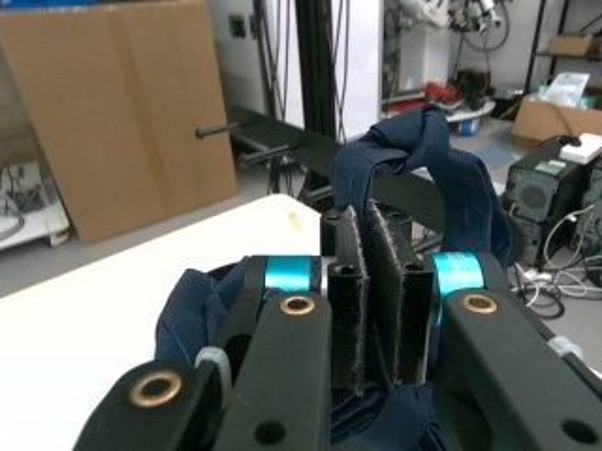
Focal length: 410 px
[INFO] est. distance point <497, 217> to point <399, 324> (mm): 59
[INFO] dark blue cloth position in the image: <435, 155>
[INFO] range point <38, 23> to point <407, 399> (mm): 1799
